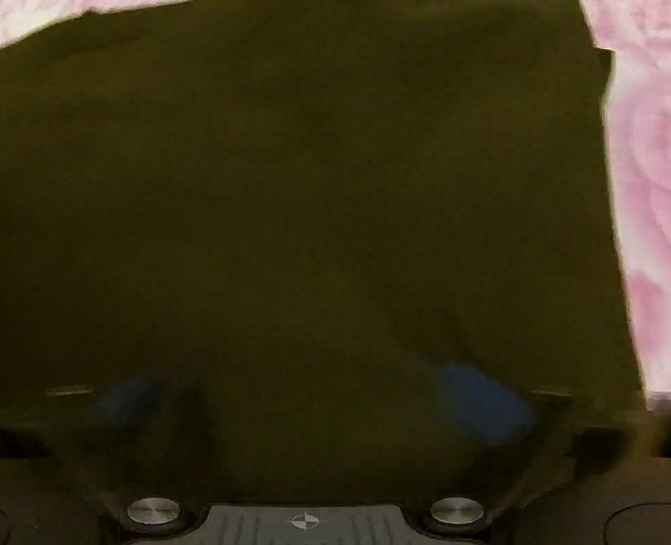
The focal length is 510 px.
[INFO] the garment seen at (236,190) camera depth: 21.6 cm
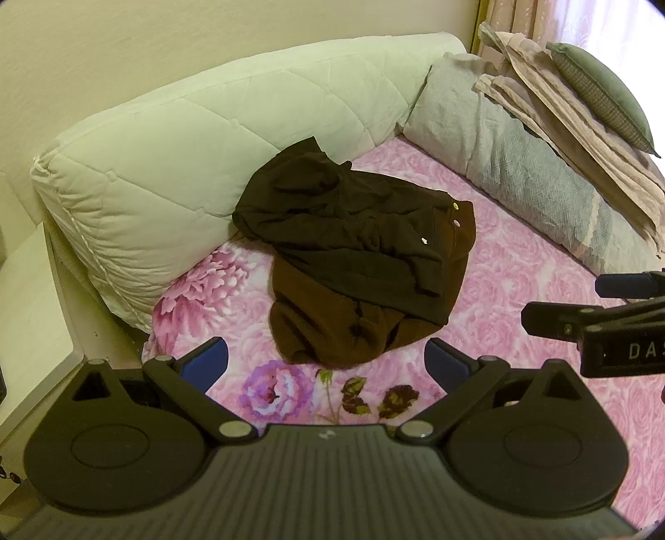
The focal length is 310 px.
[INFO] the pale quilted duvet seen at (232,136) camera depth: 48.3 cm
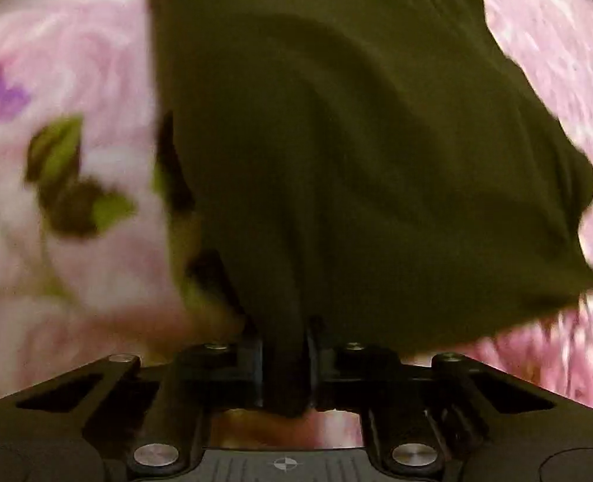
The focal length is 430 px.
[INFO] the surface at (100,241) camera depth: 15.8 cm
